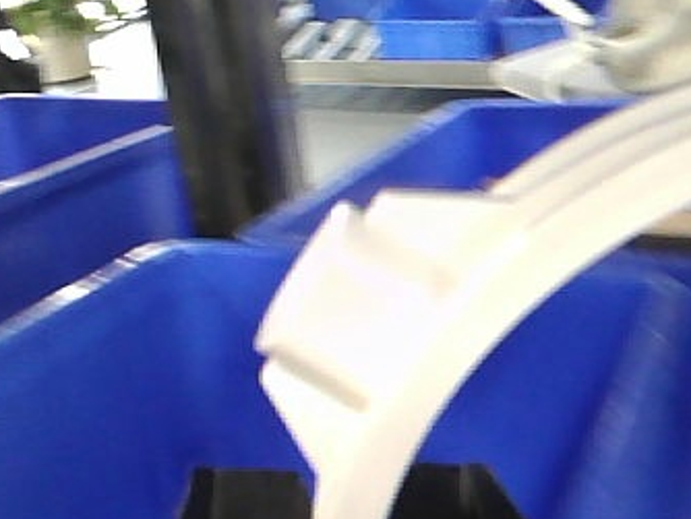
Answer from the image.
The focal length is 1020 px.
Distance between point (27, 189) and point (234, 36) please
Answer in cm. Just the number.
20.8
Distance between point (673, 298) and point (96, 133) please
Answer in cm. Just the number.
83.1
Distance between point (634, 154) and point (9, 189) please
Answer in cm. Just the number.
75.7
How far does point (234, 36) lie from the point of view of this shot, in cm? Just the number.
83.8
